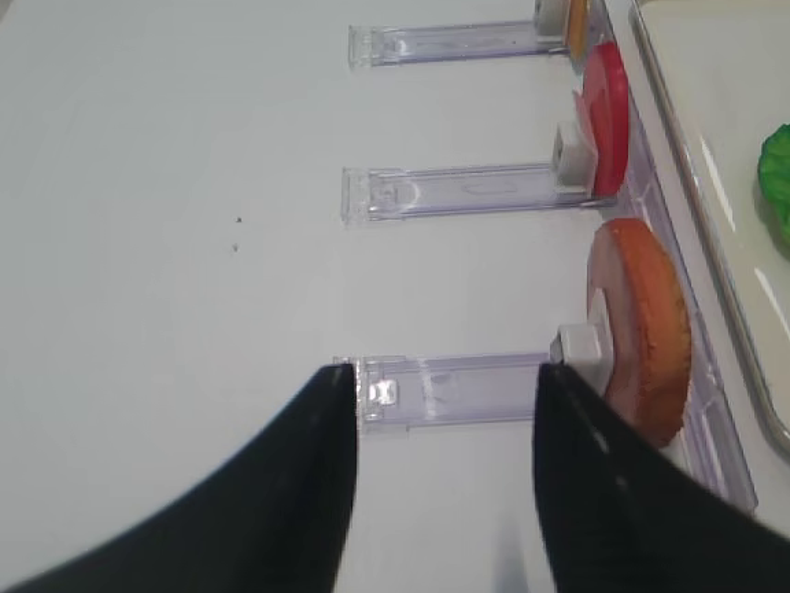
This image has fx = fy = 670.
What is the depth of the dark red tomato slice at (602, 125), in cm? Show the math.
True size ~ 7.8 cm
Edges: (602, 44), (602, 195)
Size in pixels = 195 - 44 = 151 px
Depth = focal length * true size / size in pixels = 670 * 7.8 / 151 = 34.6 cm
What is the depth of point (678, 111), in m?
0.433
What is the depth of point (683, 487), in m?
0.078
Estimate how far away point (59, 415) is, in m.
0.326
